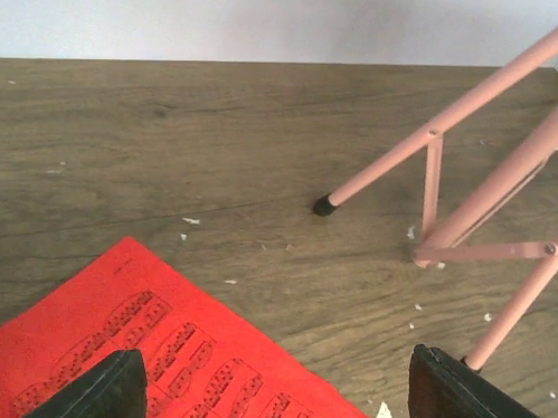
The spot at [453, 174] to the spot at [122, 291], how far (millimeters)? Tell me briefly.
=> The spot at [453, 174] and the spot at [122, 291] are 414mm apart.
Work out how far the spot at [6, 377] is from the camera's viewpoint. Give it in millimeters. Tell me briefly.
=> The spot at [6, 377] is at a depth of 278mm.
Estimate the depth separation of the spot at [453, 174] relative to the spot at [50, 364]. Give it in millimeters. Use a full sentence.
=> Subtracting the depth of the spot at [50, 364] from that of the spot at [453, 174] gives 251mm.
What is the true 3D distance from the spot at [116, 138] to the spot at [50, 364] (millimeters)? Use a full sentence.
=> Taking depth into account, the spot at [116, 138] and the spot at [50, 364] are 233mm apart.
Okay, how far behind the spot at [68, 323] does the spot at [116, 138] sit (millimeters)? Use a full sentence.
=> From the viewpoint, the spot at [116, 138] is farther than the spot at [68, 323] by approximately 122mm.
How far away from the viewer does the spot at [122, 291] sit (millimeters)? Use a full sentence.
=> Looking through the camera, the spot at [122, 291] is about 353mm away.
Tell me the distance from the camera to the spot at [268, 273]. Give it in millimeters. Use a full sentence.
=> The estimated depth of the spot at [268, 273] from the camera is 401mm.
